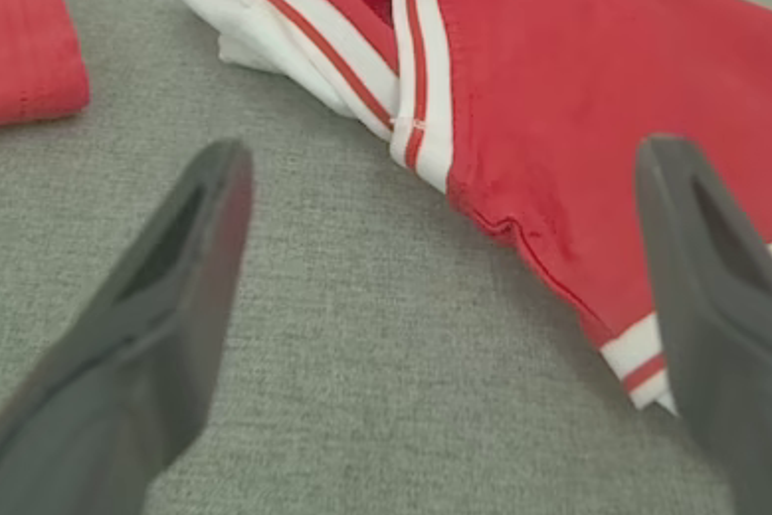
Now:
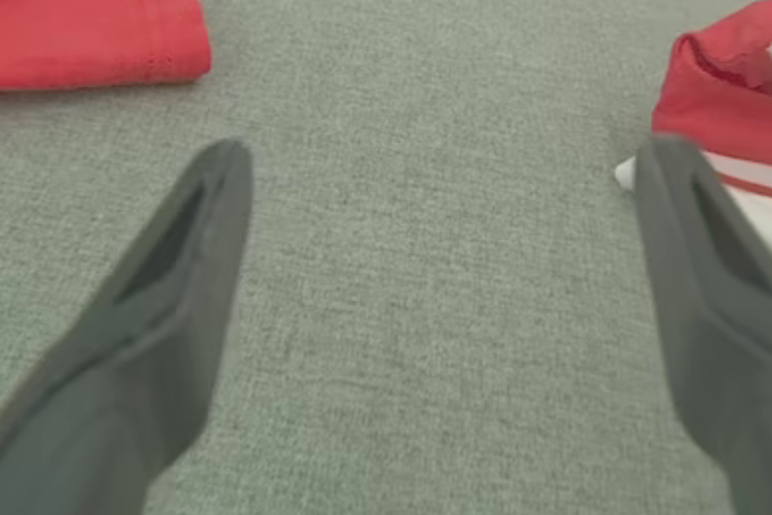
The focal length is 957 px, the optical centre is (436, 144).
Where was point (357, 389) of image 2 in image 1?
[254, 429]
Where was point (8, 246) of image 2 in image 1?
out of view
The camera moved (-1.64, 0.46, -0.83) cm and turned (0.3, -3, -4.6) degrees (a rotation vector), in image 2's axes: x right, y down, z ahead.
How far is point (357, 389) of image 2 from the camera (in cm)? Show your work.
Same point in image 1: (254, 429)
Lens distortion: small
Without the rotation = (254, 429) rotated by (-0.3, 3, 4.6) degrees = (283, 418)
Parallax in x = 283 − 357 = -74 px
Pixels from centre = 283 − 436 = -153 px
Depth = (focal length × move right − pixels from centre × move ahead) ÷ parallax = (957 × (-1.64) − (-153) × (-0.83)) ÷ (-74) = (-1569.48 − 126.99) ÷ (-74) = -1696.47 ÷ (-74) = 22.9 cm
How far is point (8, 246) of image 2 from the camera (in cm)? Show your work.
Same point in image 1: out of view, so can't triangulate
Depth ≈ 23.5 cm
